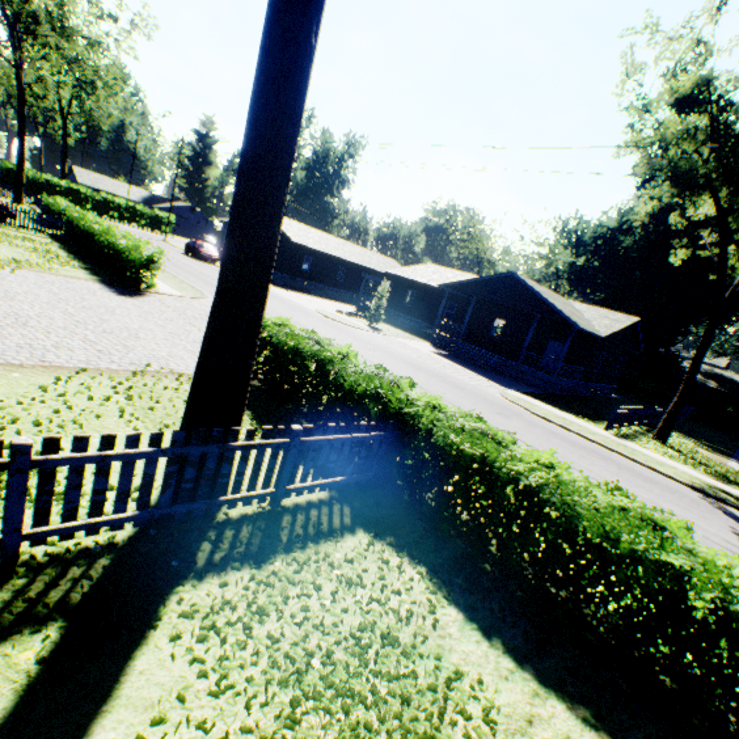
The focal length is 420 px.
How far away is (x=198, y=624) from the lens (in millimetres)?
3894

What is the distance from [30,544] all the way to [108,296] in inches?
537

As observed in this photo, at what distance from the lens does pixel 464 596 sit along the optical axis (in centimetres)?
547

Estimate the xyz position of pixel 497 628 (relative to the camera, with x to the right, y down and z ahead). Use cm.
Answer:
(159, 322, 509)

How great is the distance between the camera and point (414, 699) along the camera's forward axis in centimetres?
384

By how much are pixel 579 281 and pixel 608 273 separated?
1013 centimetres

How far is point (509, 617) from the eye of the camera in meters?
5.35

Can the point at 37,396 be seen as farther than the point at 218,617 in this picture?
Yes

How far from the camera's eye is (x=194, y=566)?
14.9 ft

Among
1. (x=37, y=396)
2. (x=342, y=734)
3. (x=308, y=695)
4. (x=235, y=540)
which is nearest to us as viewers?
(x=342, y=734)

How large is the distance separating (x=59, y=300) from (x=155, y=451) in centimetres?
1148

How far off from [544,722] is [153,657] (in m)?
3.77

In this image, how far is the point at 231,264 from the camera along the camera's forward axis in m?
4.95

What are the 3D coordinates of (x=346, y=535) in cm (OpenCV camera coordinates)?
(-33, 240, 597)

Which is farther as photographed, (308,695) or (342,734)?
(308,695)

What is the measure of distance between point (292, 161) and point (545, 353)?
31.0m

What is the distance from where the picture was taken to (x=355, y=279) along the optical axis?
50821 mm

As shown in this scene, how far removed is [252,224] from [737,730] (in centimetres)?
728

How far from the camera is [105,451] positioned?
4.22 m

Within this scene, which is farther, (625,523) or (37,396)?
(37,396)

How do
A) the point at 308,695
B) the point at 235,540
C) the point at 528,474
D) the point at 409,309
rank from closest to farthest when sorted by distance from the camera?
the point at 308,695 < the point at 235,540 < the point at 528,474 < the point at 409,309

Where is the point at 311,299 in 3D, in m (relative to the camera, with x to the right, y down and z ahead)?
(-5.33, -6.36, 38.56)

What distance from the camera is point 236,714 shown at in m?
3.19
